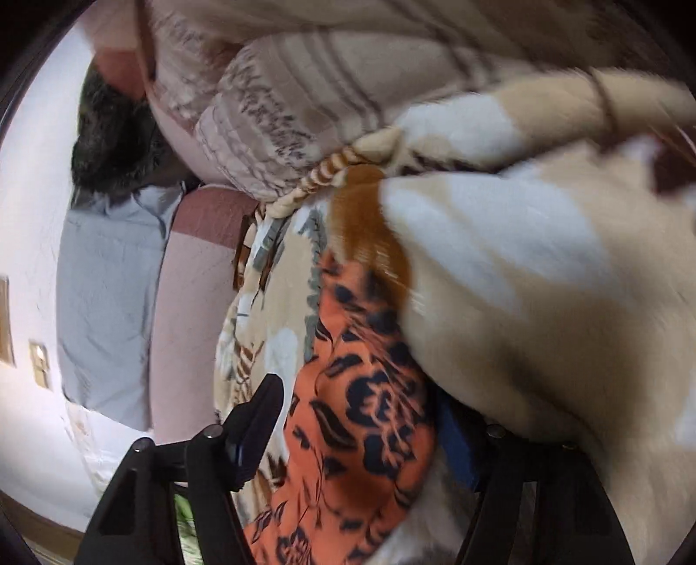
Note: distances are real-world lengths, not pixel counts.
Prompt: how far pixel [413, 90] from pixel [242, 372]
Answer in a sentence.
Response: A string stretched from pixel [413, 90] to pixel [242, 372] would measure 41.1 centimeters.

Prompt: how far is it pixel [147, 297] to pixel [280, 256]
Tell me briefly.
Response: Straight-line distance, pixel [147, 297] to pixel [280, 256]: 38.3 centimeters.

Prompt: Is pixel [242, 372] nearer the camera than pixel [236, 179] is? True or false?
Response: false

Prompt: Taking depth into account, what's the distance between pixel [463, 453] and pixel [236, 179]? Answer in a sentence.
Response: Measured in 3D, the distance from pixel [463, 453] to pixel [236, 179] is 37.6 centimeters.

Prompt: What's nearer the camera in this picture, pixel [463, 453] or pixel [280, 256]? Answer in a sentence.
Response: Between pixel [280, 256] and pixel [463, 453], the nearer to the camera turns out to be pixel [463, 453].

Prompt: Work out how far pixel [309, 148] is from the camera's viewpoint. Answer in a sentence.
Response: The picture puts pixel [309, 148] at a depth of 19.9 centimeters.

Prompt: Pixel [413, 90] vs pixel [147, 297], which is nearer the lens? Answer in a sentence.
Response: The nearer to the camera, of pixel [413, 90] and pixel [147, 297], is pixel [413, 90].

